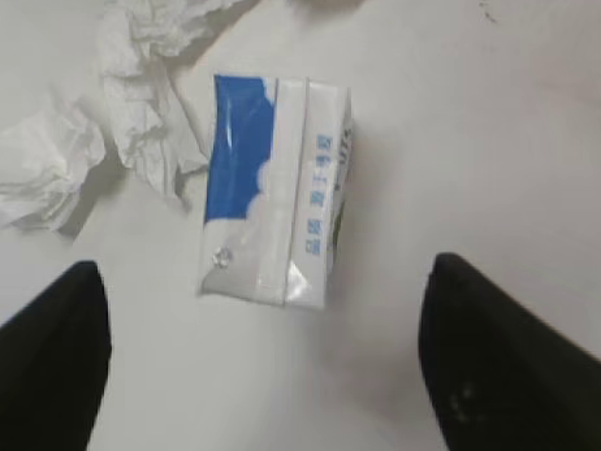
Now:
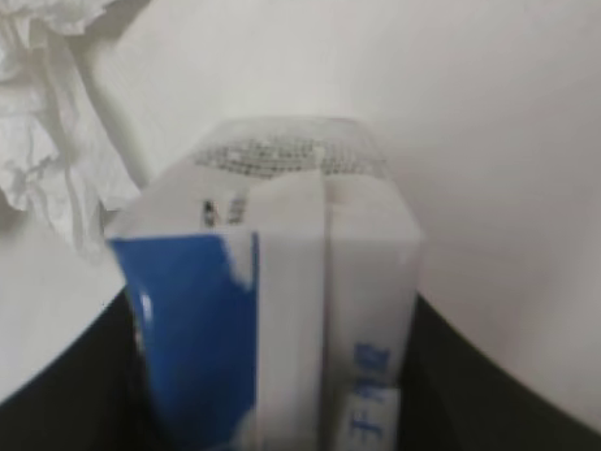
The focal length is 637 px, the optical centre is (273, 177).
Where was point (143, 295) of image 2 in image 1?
moved
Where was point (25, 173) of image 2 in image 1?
[137, 140]
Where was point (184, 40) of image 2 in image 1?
[236, 65]
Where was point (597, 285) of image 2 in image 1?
[503, 218]
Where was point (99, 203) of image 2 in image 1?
[178, 167]
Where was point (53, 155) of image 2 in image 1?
[159, 125]
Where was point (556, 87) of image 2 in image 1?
[466, 91]
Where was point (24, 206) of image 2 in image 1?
[131, 164]
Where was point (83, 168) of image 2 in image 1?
[171, 141]
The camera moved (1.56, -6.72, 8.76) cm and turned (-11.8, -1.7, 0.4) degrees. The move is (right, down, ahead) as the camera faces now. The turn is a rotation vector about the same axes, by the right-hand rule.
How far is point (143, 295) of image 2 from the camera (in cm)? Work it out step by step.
In image 1: it moved, so can't triangulate
Depth ~ 7.6 cm
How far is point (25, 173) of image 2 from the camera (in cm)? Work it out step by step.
In image 1: (137, 140)
Lens distortion: small
Without the rotation = (137, 140) rotated by (11.8, 1.7, -0.4) degrees = (152, 6)
Disparity in y = 6 - 173 = -167 px
Pixels from centre = 6 - 177 = -171 px
Depth = (focal length * move down - pixels from centre * move ahead) / disparity = (637 * (-6.72) - (-171) * 8.76) / (-167) = (-4280.64 - (-1497.96)) / (-167) = -2782.68 / (-167) = 16.7 cm
